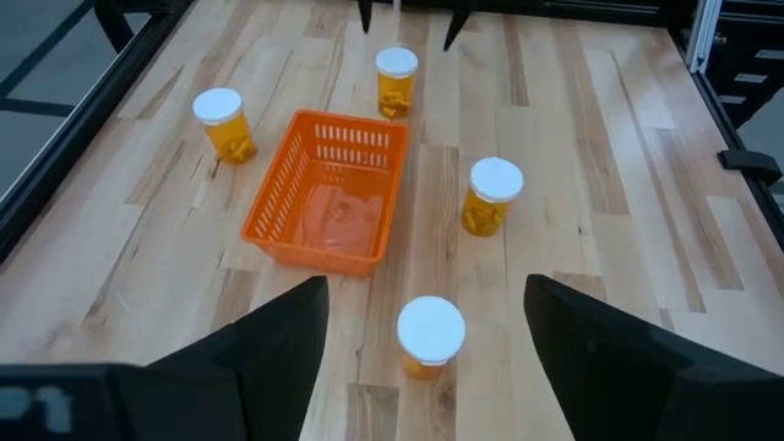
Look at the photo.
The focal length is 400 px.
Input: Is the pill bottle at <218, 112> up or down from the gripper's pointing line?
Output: In the gripper frame, pointing straight at the pill bottle at <218, 112> requires the gripper to move up.
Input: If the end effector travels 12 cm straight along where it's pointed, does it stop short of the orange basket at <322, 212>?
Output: Yes.
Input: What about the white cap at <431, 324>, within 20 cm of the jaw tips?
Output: Yes.
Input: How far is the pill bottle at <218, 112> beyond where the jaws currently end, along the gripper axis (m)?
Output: 0.287 m forward.
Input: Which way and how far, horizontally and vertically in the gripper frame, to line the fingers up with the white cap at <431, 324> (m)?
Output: Aligning the claw with the white cap at <431, 324> in the end effector's frame takes 0.014 m right and 0.097 m down.
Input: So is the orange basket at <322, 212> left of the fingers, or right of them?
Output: From what I can see, left.
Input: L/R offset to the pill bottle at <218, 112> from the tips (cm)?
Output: Estimate: 17.7 cm left.
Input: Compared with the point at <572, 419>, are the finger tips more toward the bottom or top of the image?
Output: The finger tips are nearer the top of the image than the point at <572, 419>.
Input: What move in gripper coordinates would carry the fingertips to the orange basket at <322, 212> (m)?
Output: It's 0.082 m left, 0.067 m down and 0.273 m forward.
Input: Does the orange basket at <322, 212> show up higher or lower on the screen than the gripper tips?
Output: The orange basket at <322, 212> is higher in the image.
